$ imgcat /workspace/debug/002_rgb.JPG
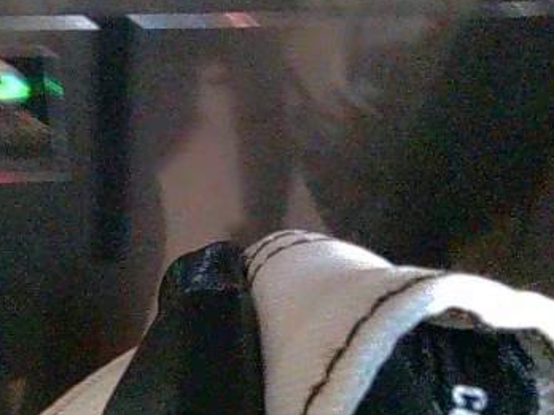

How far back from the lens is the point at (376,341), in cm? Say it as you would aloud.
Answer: Six centimetres
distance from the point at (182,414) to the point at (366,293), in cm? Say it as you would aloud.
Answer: Two centimetres
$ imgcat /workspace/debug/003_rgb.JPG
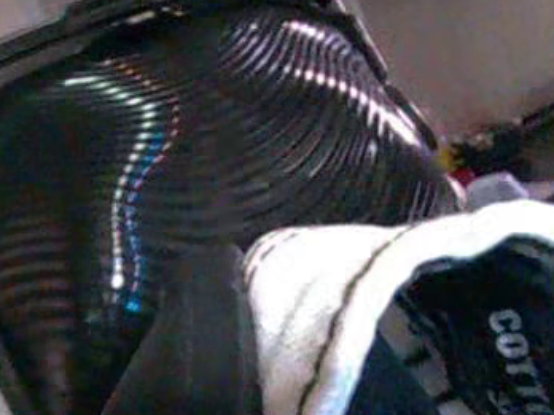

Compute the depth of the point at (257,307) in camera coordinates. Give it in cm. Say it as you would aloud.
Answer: Seven centimetres
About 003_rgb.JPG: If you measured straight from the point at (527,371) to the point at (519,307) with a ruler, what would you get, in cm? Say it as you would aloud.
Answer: One centimetre
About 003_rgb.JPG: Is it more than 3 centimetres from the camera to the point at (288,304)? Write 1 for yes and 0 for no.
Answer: 1
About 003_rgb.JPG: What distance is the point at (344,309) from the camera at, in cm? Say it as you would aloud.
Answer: Six centimetres
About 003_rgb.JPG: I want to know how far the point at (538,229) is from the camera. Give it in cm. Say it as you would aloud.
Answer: Seven centimetres
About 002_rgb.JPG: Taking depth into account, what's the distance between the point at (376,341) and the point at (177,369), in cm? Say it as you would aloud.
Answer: Two centimetres
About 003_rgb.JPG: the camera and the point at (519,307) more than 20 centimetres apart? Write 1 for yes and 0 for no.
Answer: 0
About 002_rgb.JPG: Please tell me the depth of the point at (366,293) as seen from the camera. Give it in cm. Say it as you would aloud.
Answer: Seven centimetres
